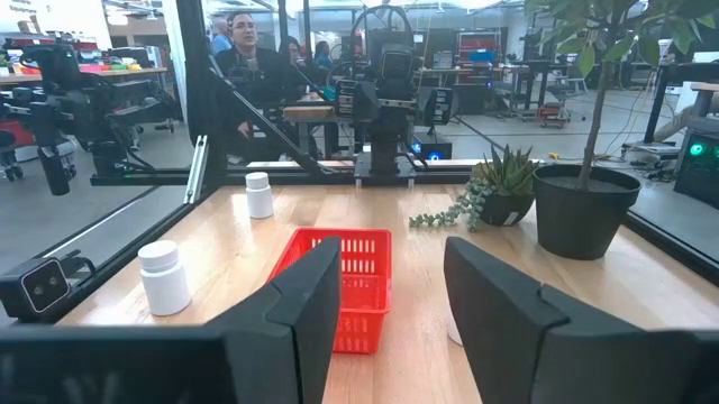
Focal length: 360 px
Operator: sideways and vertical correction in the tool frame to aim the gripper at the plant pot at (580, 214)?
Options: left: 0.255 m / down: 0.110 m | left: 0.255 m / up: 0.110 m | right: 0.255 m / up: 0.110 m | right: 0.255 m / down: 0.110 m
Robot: right: 0.255 m / down: 0.110 m
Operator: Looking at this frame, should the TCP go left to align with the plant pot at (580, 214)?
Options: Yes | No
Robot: No
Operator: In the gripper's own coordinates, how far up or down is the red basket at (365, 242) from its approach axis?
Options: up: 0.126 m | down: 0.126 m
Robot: down: 0.126 m
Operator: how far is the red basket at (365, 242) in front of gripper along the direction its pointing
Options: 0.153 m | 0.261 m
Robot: 0.261 m
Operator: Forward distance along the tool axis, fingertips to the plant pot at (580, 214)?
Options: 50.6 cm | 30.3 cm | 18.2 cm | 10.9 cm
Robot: 30.3 cm
